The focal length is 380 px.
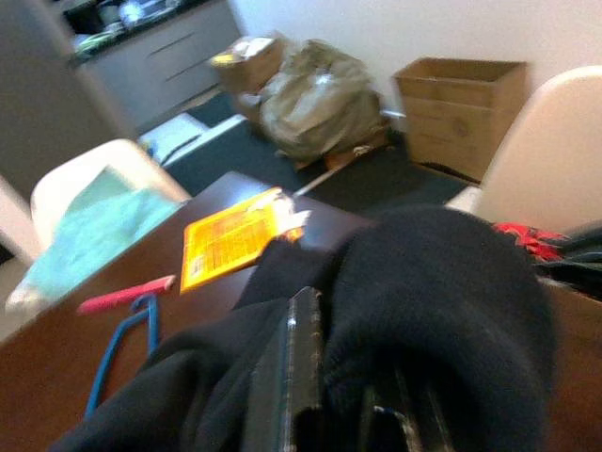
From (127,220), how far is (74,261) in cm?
11.6

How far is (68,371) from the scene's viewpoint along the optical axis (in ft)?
1.304

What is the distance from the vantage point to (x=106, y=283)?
0.498m

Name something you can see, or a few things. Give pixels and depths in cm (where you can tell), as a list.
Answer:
- blue hanger (106, 359)
- orange packet (233, 237): 46.4 cm

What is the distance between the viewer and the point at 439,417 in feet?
0.198

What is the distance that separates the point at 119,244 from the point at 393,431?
0.732 metres

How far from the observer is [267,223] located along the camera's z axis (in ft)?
1.480

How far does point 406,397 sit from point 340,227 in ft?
1.149

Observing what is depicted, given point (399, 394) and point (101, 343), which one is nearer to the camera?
point (399, 394)

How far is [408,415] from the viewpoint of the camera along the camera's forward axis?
0.062 meters

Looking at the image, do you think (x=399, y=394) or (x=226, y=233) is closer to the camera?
(x=399, y=394)

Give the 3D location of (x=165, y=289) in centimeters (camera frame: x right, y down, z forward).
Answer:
(-15.7, 7.3, 44.2)

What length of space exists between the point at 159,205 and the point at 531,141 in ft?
2.151

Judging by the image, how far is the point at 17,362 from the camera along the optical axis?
1.445ft

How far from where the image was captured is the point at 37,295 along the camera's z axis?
65.0 centimetres

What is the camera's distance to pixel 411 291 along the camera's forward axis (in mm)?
74

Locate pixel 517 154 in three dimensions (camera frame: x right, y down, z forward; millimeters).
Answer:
(298, -98, 533)
